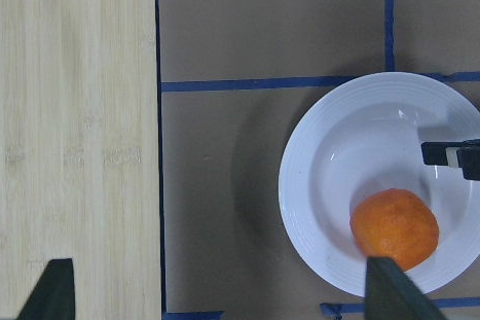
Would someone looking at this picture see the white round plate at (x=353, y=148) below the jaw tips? Nope.
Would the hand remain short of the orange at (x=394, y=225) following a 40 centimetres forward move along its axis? Nope.
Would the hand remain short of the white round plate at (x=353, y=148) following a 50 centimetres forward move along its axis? Nope.
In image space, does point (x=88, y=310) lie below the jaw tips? Yep.
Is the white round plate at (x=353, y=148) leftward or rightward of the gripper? Right.
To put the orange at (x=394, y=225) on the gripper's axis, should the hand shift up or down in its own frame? Down.
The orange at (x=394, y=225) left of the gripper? Nope.
